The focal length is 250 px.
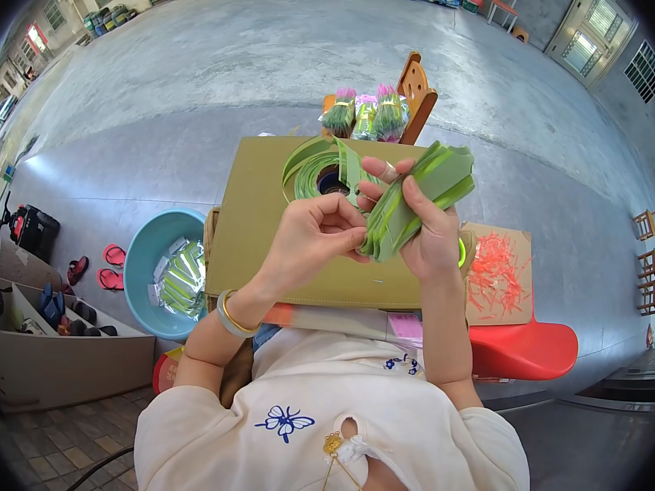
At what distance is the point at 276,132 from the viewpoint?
110.1 centimetres

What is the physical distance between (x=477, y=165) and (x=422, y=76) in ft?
2.359

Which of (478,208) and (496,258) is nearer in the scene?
(496,258)

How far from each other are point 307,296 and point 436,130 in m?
1.177

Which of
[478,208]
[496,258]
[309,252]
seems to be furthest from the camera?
[478,208]

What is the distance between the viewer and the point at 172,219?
26.24 inches

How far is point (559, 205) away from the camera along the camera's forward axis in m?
1.018

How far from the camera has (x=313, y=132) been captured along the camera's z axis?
111.4cm

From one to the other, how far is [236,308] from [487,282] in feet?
2.130

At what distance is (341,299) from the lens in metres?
0.410

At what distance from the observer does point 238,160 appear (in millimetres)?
480

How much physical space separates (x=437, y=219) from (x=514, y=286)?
619mm

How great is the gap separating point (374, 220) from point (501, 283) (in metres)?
0.620

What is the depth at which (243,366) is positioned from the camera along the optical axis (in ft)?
1.283

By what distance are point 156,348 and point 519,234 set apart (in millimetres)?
1410

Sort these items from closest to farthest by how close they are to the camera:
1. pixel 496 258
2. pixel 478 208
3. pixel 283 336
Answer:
pixel 283 336, pixel 496 258, pixel 478 208

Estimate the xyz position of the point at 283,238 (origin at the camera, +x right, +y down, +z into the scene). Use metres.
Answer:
(-0.038, -0.006, 0.217)

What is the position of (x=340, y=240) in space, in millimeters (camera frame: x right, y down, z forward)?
(11, -5, 224)

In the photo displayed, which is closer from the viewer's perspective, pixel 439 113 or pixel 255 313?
pixel 255 313

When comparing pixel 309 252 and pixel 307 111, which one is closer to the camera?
pixel 309 252

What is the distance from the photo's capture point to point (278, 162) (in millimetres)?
497

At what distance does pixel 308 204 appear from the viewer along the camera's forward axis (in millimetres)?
218

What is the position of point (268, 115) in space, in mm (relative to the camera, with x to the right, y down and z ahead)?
(-304, -675, 1152)
